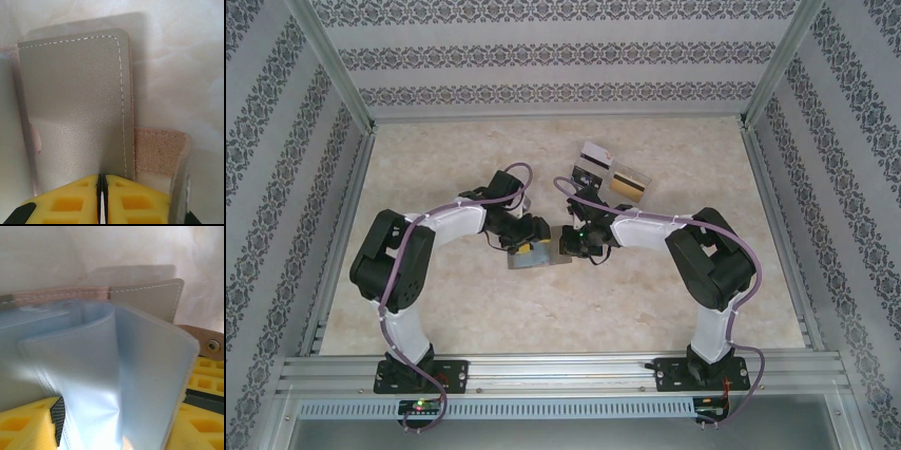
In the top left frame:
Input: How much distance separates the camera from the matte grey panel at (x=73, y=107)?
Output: The matte grey panel at (x=73, y=107) sits about 8.4 cm away.
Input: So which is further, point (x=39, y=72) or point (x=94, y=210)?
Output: I think point (x=39, y=72).
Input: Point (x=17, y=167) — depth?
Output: Looks like 10.2 cm.
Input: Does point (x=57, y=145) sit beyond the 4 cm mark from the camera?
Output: Yep
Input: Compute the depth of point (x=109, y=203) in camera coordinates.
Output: Somewhere near 6.3 cm.
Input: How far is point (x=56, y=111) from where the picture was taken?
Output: I'd say 8.8 cm.
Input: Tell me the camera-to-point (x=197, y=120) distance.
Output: Approximately 7.0 cm.
